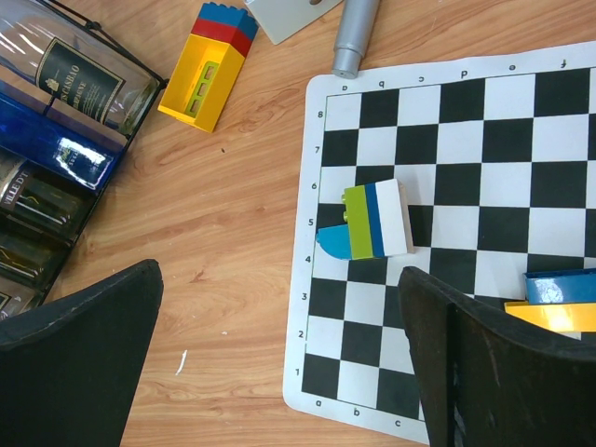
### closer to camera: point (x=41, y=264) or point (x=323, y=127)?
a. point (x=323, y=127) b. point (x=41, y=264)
a

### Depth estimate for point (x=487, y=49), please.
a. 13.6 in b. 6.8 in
a

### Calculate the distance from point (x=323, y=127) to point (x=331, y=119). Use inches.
0.4 in

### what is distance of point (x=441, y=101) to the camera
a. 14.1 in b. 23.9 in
a

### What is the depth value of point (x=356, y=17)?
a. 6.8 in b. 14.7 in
b

